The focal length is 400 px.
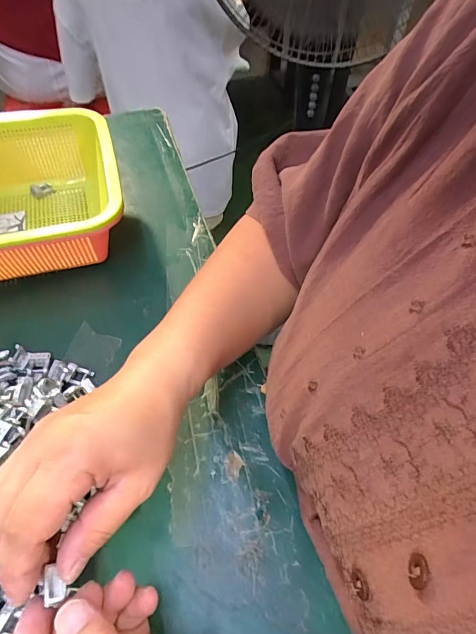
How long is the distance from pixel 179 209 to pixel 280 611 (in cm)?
38.2

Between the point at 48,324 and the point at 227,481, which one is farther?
the point at 48,324

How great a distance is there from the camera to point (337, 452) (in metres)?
0.202

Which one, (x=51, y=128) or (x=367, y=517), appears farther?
(x=51, y=128)

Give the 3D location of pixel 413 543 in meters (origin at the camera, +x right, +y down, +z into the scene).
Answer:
(0.072, 0.094, 0.166)

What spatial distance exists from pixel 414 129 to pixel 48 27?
36.77 inches

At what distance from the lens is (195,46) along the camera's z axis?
0.736m

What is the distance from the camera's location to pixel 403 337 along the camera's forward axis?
7.14 inches

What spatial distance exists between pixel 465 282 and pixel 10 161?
475 mm

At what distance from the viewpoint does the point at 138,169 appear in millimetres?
507

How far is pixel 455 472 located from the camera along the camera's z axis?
0.526 feet

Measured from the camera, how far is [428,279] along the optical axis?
178 millimetres

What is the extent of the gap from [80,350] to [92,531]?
0.189 metres

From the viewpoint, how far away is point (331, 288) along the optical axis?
22.5 cm

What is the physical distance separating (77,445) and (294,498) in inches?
6.80

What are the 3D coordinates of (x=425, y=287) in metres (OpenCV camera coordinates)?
(0.083, -0.013, 0.178)

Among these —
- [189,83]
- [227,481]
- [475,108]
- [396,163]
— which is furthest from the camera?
[189,83]

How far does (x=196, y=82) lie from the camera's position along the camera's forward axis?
0.839 metres

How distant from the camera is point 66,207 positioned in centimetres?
44.8

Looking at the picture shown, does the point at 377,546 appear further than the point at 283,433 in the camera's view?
No

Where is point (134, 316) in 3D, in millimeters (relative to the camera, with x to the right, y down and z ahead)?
(-99, 0, 384)

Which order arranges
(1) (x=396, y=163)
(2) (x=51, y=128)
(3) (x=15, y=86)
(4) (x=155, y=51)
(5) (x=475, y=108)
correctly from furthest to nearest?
(3) (x=15, y=86), (4) (x=155, y=51), (2) (x=51, y=128), (1) (x=396, y=163), (5) (x=475, y=108)

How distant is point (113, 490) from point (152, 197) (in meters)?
0.361
